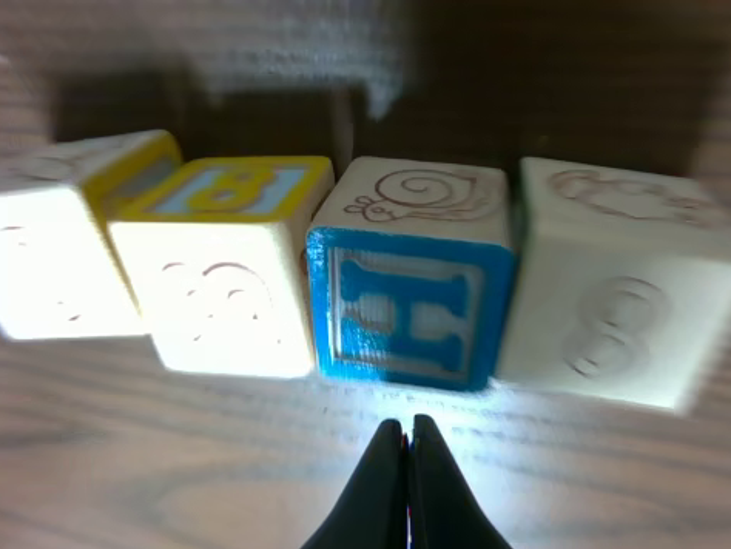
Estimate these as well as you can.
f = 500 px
### If someone blew on the cream block @ (640, 264) from the side facing the middle of the photo, which way would it drift in the image, right or left?
right

### After rotating the image 180 degrees, is the cream block @ (640, 264) on the left or right of the blue block @ (410, 292)?
left

